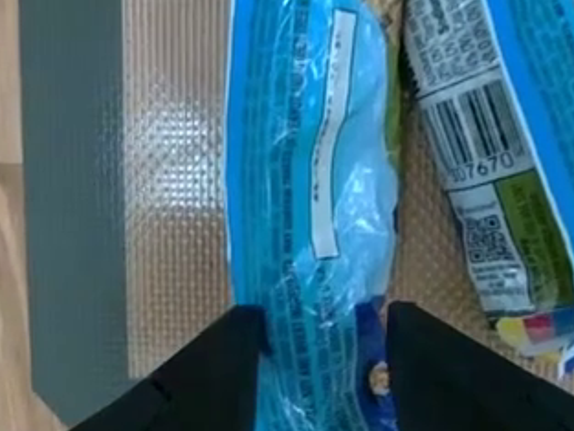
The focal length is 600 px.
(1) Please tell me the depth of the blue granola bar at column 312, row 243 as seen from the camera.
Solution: In camera coordinates, the blue granola bar at column 312, row 243 has a depth of 10.6 cm.
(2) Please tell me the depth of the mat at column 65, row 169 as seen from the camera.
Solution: In camera coordinates, the mat at column 65, row 169 has a depth of 14.2 cm.
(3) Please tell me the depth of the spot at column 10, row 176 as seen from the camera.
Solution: In camera coordinates, the spot at column 10, row 176 has a depth of 14.4 cm.
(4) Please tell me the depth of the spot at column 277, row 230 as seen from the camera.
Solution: In camera coordinates, the spot at column 277, row 230 has a depth of 10.6 cm.
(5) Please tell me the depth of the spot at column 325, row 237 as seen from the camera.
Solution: In camera coordinates, the spot at column 325, row 237 has a depth of 10.6 cm.
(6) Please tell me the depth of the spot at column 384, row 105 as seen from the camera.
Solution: In camera coordinates, the spot at column 384, row 105 has a depth of 11.0 cm.
